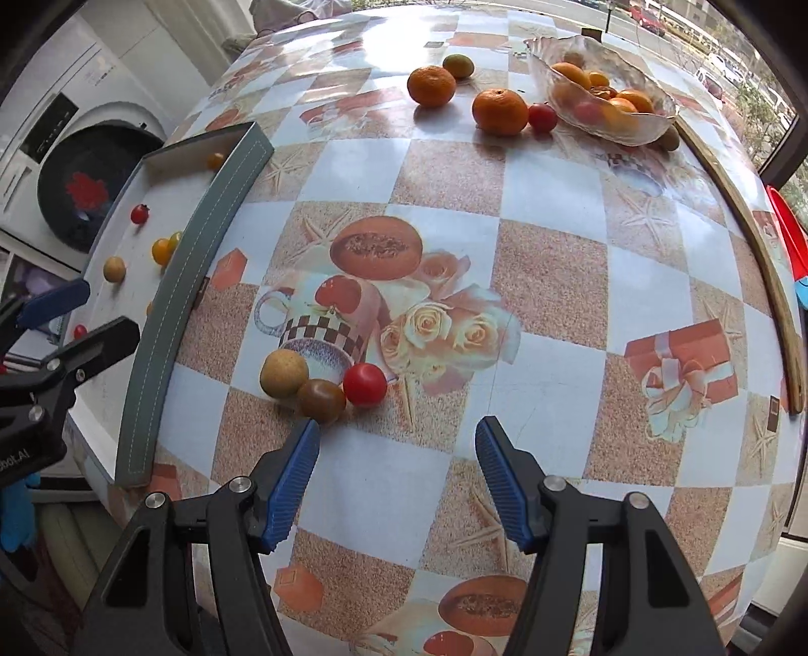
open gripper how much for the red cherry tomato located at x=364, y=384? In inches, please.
~0.8 inches.
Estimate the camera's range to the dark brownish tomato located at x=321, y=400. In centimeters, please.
~13.6 centimeters.
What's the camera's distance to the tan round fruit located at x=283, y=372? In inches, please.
~5.5 inches.
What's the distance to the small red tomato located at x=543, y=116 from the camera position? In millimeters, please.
~152 millimeters.
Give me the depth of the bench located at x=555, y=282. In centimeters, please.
~14.4 centimeters.
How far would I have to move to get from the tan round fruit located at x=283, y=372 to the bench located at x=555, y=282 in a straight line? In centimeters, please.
~14.4 centimeters.
